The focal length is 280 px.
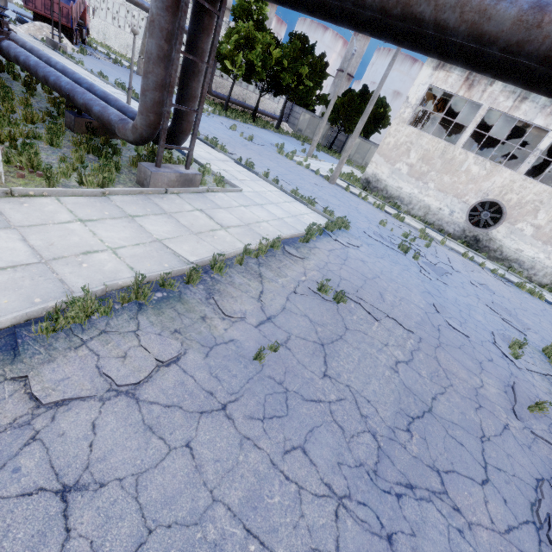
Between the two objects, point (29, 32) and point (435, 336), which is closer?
point (435, 336)

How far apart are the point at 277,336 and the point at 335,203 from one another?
12120 mm

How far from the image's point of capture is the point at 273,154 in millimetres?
20266

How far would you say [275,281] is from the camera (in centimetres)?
632

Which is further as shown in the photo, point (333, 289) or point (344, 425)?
point (333, 289)

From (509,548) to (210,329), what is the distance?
4.78 meters

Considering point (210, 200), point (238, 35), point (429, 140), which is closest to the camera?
point (210, 200)

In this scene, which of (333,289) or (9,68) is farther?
(9,68)

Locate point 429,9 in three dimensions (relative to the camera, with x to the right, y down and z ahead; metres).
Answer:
(2.01, -3.49, 3.61)

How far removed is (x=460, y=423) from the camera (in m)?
4.89

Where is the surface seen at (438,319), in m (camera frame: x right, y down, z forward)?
(4.79, 1.28, 8.13)

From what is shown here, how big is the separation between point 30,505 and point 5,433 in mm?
695

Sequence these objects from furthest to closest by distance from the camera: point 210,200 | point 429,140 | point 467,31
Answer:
point 429,140
point 210,200
point 467,31

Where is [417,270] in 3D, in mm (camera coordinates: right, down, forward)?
(5708, -227, 11172)

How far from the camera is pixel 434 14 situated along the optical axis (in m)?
3.62

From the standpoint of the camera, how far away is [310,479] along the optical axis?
3.17m

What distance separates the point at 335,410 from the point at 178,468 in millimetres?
2284

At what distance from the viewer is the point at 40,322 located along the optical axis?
3.43m

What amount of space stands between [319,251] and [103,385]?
22.6 ft

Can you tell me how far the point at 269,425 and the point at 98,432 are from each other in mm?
1878

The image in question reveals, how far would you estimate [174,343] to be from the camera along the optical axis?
3883 millimetres

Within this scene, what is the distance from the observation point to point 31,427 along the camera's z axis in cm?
259

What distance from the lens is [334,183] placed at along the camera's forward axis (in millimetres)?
19766
